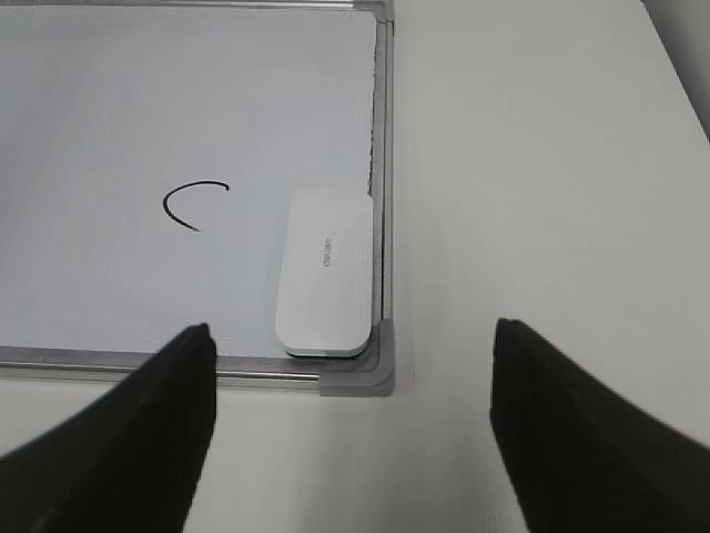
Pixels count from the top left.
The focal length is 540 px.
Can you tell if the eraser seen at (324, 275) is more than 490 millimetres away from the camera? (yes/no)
no
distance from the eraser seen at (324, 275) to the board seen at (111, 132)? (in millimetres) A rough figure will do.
About 259 millimetres, straight-line.
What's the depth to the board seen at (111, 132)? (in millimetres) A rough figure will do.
495 millimetres from the camera.
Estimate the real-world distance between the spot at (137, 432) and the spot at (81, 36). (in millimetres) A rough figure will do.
It's about 628 millimetres.
